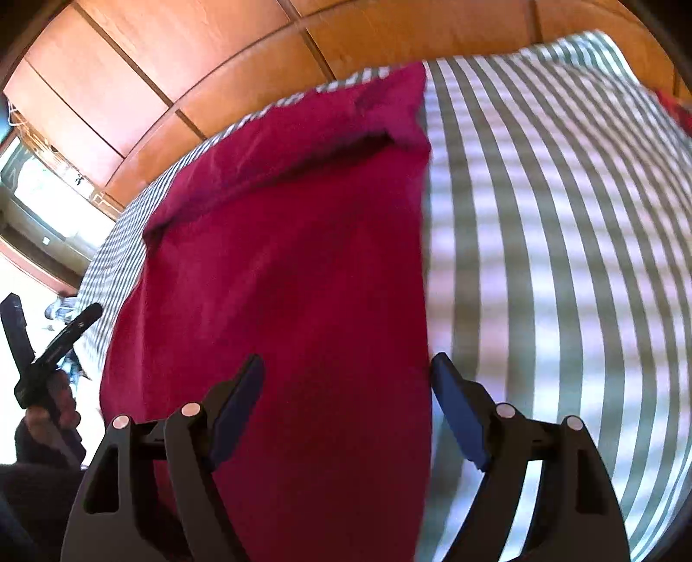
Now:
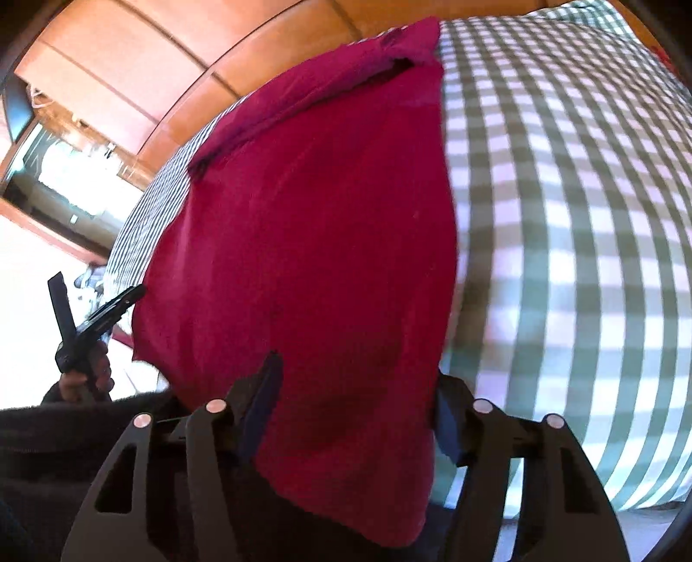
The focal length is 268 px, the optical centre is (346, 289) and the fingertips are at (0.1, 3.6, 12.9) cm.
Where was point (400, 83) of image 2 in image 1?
[379, 164]
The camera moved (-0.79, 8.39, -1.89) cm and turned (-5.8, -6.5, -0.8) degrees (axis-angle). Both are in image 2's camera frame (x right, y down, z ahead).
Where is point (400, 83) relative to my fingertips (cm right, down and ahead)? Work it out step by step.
Same point in image 1: (379, 164)
Lens distortion: too large to triangulate
Estimated depth ≈ 20.6 cm
Right of the camera ≈ 5.4 cm
Down from the camera ≈ -20.7 cm
Offset = (right, down, depth) − fingertips = (5.4, -20.7, 20.6) − (0.1, 3.6, 12.9) = (5.3, -24.3, 7.7) cm
Between the fingers? no
